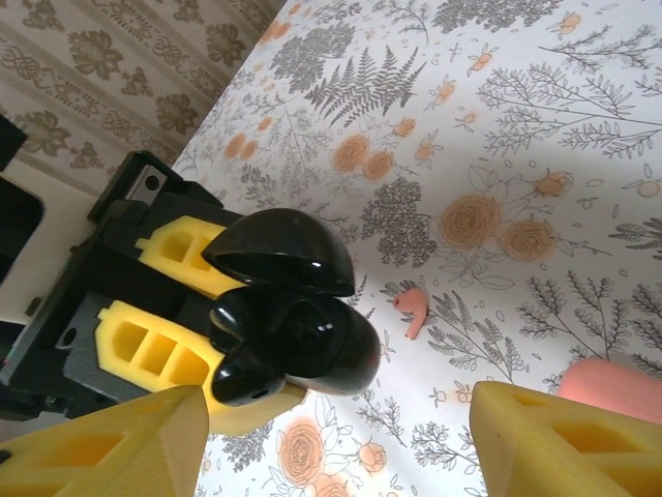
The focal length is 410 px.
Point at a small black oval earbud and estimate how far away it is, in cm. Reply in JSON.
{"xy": [244, 378], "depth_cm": 8.6}
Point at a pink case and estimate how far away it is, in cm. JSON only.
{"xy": [594, 382], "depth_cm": 17.5}
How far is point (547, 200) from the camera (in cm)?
24.3
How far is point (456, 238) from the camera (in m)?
0.271
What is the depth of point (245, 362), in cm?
8.7
